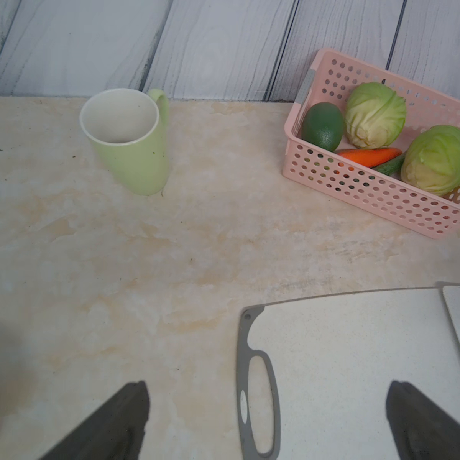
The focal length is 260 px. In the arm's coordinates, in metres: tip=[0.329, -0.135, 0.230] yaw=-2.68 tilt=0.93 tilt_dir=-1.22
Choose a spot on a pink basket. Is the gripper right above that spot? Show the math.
Pink basket: pixel (431, 214)
Going straight down, the gripper lands at: (229, 378)
Error right in the picture: about 0.262 m
Error up in the picture: about 0.187 m
Picture right, in the arm's axes = (cos(yaw), sin(yaw)) = (cos(-2.68), sin(-2.68)) = (-0.895, -0.445)
Picture up, in the arm's axes = (-sin(yaw), cos(yaw)) = (0.445, -0.895)
Move = error right * picture right + error up * picture up = 0.262 * (-0.895, -0.445) + 0.187 * (0.445, -0.895) = (-0.151, -0.284) m
New position = tip + move = (0.329, -0.135) + (-0.151, -0.284) = (0.178, -0.419) m
Length of the move = sqrt((-0.151)^2 + (-0.284)^2) = 0.322 m
Lined up (within 0.02 m)? 0.322 >= 0.02, so no
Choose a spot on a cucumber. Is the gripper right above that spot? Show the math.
Cucumber: pixel (398, 160)
Going straight down, the gripper lands at: (229, 378)
Error right in the picture: about 0.253 m
Error up in the picture: about 0.294 m
Picture right, in the arm's axes = (cos(yaw), sin(yaw)) = (cos(-2.68), sin(-2.68)) = (-0.895, -0.445)
Picture up, in the arm's axes = (-sin(yaw), cos(yaw)) = (0.445, -0.895)
Move = error right * picture right + error up * picture up = 0.253 * (-0.895, -0.445) + 0.294 * (0.445, -0.895) = (-0.096, -0.376) m
New position = tip + move = (0.329, -0.135) + (-0.096, -0.376) = (0.233, -0.511) m
Length of the move = sqrt((-0.096)^2 + (-0.376)^2) = 0.388 m
Lined up (within 0.02 m)? 0.388 >= 0.02, so no
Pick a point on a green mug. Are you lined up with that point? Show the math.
Green mug: pixel (122, 115)
Going straight down, the gripper lands at: (229, 378)
Error right in the picture: about -0.146 m
Error up in the picture: about 0.266 m
Picture right, in the arm's axes = (cos(yaw), sin(yaw)) = (cos(-2.68), sin(-2.68)) = (-0.895, -0.445)
Picture up, in the arm's axes = (-sin(yaw), cos(yaw)) = (0.445, -0.895)
Move = error right * picture right + error up * picture up = -0.146 * (-0.895, -0.445) + 0.266 * (0.445, -0.895) = (0.249, -0.173) m
New position = tip + move = (0.329, -0.135) + (0.249, -0.173) = (0.578, -0.308) m
Length of the move = sqrt(0.249^2 + (-0.173)^2) = 0.303 m
Lined up (within 0.02 m)? 0.303 >= 0.02, so no
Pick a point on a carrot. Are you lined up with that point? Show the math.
Carrot: pixel (370, 158)
Going straight down, the gripper lands at: (229, 378)
Error right in the picture: about 0.205 m
Error up in the picture: about 0.291 m
Picture right, in the arm's axes = (cos(yaw), sin(yaw)) = (cos(-2.68), sin(-2.68)) = (-0.895, -0.445)
Picture up, in the arm's axes = (-sin(yaw), cos(yaw)) = (0.445, -0.895)
Move = error right * picture right + error up * picture up = 0.205 * (-0.895, -0.445) + 0.291 * (0.445, -0.895) = (-0.054, -0.352) m
New position = tip + move = (0.329, -0.135) + (-0.054, -0.352) = (0.275, -0.487) m
Length of the move = sqrt((-0.054)^2 + (-0.352)^2) = 0.356 m
Lined up (within 0.02 m)? 0.356 >= 0.02, so no
